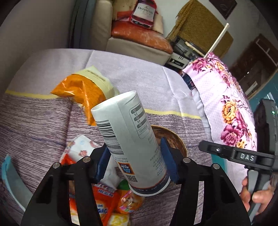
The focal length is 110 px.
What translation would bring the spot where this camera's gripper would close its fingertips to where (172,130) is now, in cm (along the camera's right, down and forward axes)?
(8.1, 0.3, 9.4)

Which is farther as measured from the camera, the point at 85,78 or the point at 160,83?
the point at 160,83

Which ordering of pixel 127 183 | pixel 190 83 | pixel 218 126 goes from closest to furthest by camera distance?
pixel 127 183, pixel 218 126, pixel 190 83

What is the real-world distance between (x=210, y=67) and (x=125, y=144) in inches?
29.72

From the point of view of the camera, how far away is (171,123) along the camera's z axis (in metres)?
0.23

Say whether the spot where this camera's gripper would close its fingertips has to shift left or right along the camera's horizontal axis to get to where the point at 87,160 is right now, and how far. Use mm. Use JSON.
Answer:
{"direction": "left", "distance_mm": 38}

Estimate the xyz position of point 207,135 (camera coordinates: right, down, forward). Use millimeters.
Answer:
(421, 128, 524)

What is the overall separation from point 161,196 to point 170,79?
33.0cm

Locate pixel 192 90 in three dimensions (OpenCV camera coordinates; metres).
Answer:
(0.388, -0.155, 0.644)

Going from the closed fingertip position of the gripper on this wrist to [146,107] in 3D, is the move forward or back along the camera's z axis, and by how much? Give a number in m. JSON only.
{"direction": "forward", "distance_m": 0.105}

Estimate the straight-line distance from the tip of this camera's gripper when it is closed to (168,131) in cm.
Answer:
5.9

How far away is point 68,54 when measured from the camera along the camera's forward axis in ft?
0.77

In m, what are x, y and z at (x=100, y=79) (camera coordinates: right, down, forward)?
(-0.057, -0.053, 0.158)

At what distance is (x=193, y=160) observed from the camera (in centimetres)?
20.9

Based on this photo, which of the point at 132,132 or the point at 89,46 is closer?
the point at 132,132

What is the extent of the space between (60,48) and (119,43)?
19.83 inches

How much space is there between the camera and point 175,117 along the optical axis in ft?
0.82

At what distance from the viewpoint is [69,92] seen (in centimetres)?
14.3

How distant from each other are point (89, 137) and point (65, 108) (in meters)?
0.07

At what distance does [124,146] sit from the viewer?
0.253 ft

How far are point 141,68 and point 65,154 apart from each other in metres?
0.29

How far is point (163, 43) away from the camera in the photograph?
34.06 inches

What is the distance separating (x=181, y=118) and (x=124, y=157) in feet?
0.71

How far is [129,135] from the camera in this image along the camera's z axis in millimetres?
77

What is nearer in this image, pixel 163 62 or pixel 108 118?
pixel 108 118

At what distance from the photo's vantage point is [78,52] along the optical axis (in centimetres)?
25.2

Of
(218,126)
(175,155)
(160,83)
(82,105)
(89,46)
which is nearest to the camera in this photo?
(175,155)
